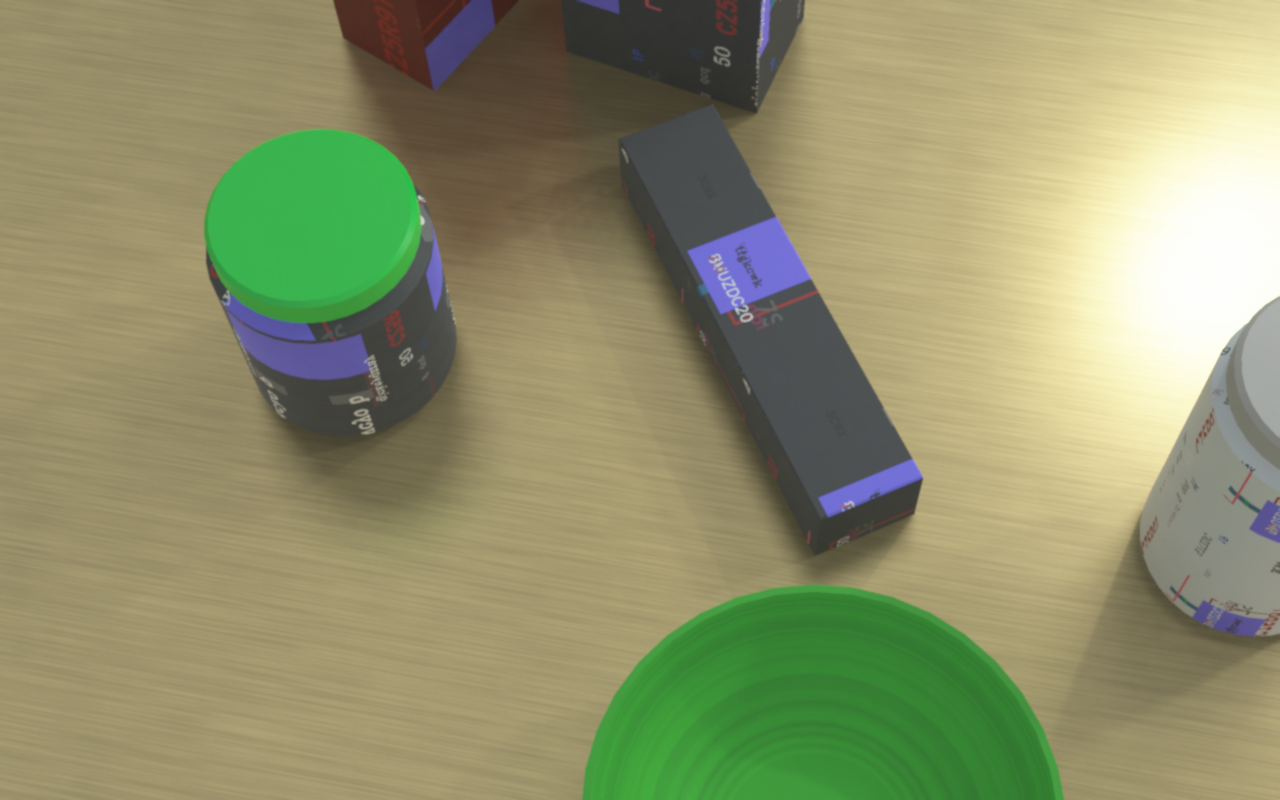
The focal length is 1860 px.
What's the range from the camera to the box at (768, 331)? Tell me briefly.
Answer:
Roughly 76.2 cm.
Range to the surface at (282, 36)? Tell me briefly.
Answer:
Roughly 88.8 cm.
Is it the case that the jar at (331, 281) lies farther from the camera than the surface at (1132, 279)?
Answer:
no
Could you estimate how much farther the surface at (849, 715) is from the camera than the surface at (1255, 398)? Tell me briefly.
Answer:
Estimated 9.4 cm.
